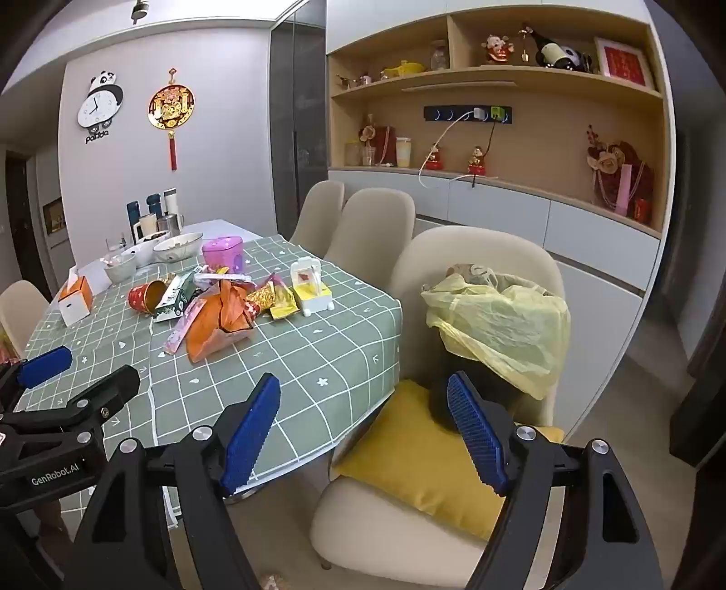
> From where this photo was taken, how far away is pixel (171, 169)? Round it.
about 1.5 m
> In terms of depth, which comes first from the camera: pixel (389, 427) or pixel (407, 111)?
pixel (389, 427)
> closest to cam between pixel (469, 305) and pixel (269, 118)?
pixel (469, 305)
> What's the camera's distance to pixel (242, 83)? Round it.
about 1.6 m
